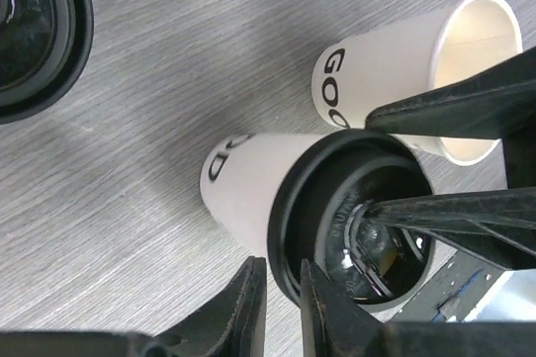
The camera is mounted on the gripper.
The scene depth at the sip lid near 34,22 is fourteen centimetres.
Counting only the direction the gripper points, the cup near 415,55 is ahead of the jaw tips by ten centimetres.
To center on the sip lid near 34,22, the arm must translate left.
To center on the cup near 415,55, the arm must translate right.
